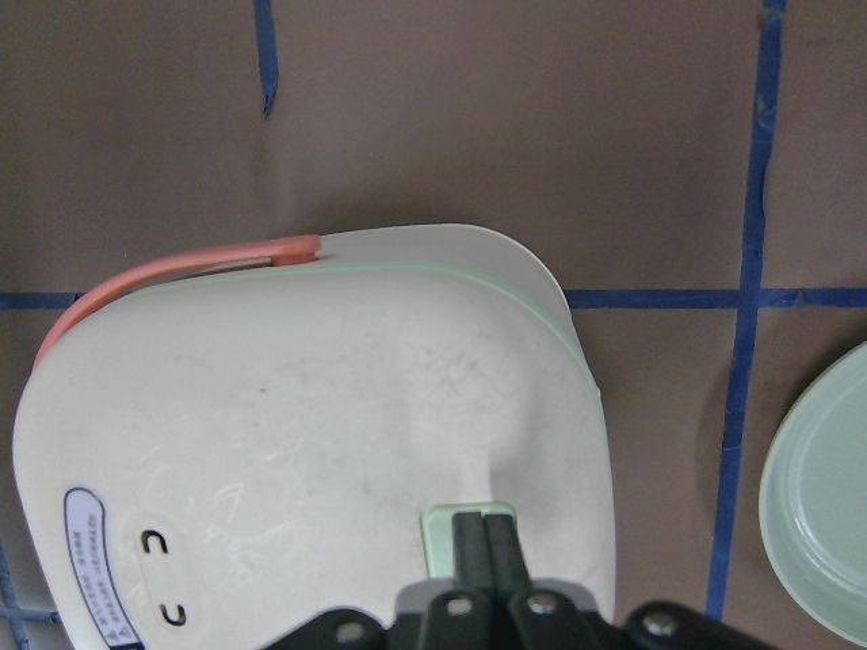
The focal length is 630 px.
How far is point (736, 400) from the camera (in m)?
0.33
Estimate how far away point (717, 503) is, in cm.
35.1
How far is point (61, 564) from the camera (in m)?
0.19
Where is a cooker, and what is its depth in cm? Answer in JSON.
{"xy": [310, 435], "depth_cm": 16.7}
